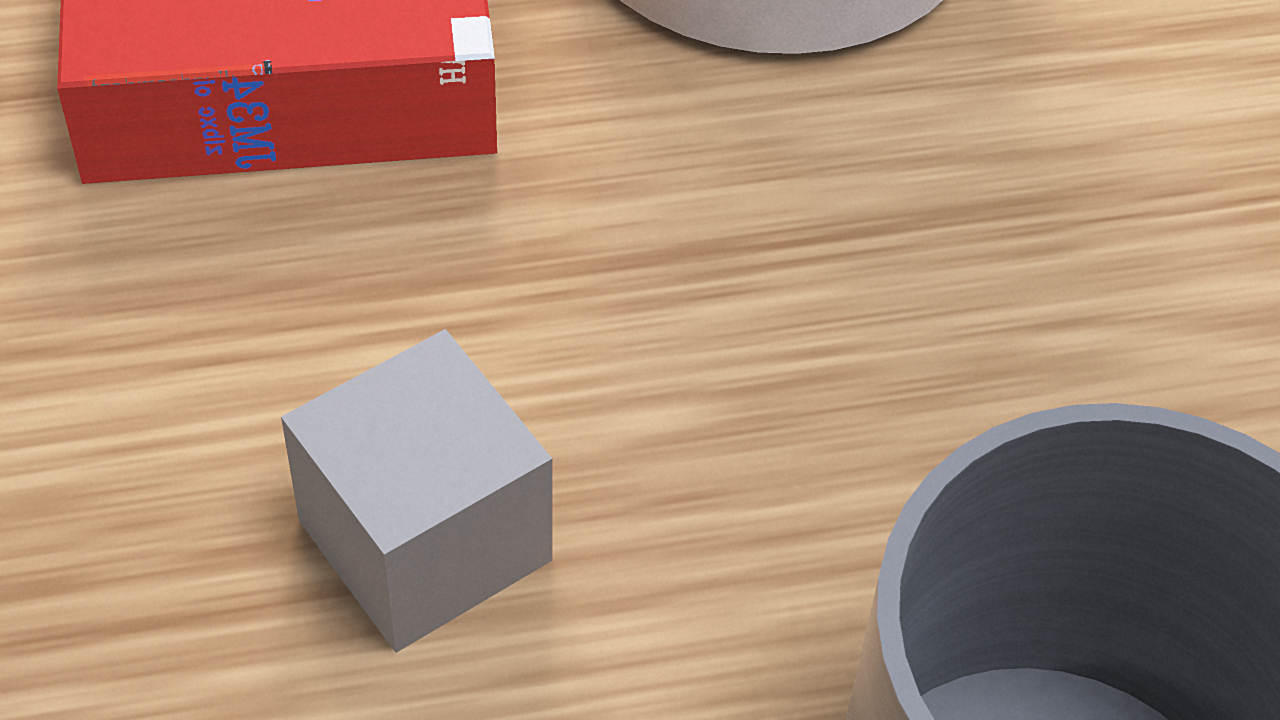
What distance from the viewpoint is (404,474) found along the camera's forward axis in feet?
1.193

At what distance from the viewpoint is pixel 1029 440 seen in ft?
1.045

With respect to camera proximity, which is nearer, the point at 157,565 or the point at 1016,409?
the point at 157,565

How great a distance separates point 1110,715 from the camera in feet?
1.226

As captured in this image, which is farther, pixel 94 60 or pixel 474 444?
pixel 94 60

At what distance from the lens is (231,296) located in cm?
42.6

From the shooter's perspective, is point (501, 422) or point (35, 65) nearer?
point (501, 422)

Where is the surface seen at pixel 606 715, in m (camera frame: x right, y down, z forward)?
(-0.006, 0.060, 0.375)

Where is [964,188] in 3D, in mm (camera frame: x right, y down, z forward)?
(66, -35, 448)

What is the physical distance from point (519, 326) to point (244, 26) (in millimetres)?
79

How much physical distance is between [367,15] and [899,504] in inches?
5.51

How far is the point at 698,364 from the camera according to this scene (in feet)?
1.376

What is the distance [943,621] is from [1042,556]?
0.019 m

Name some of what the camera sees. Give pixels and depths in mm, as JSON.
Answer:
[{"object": "cube", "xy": [421, 488], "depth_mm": 362}]

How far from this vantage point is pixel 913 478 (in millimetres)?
406

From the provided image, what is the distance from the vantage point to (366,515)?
1.177ft

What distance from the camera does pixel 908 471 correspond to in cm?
40.7
